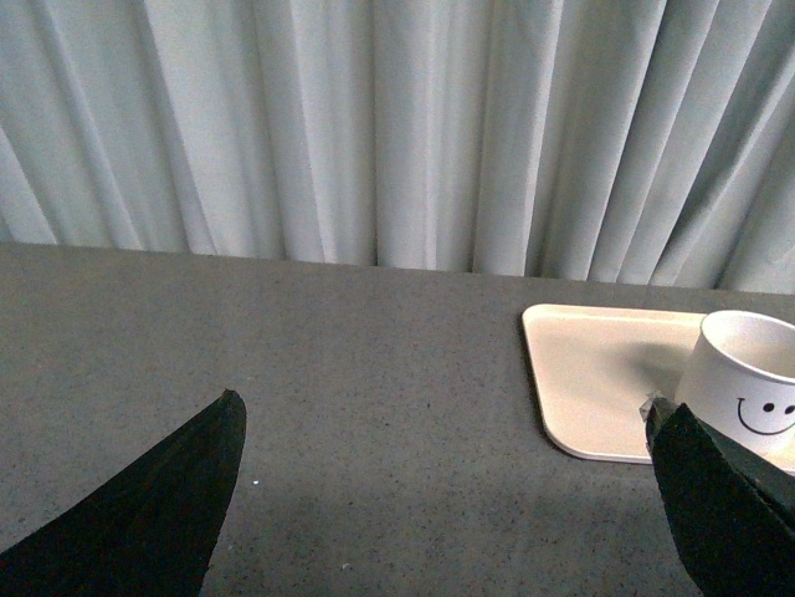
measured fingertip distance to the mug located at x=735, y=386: 0.347 meters
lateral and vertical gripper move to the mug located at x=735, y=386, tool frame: right by 0.236 meters, down by 0.158 meters
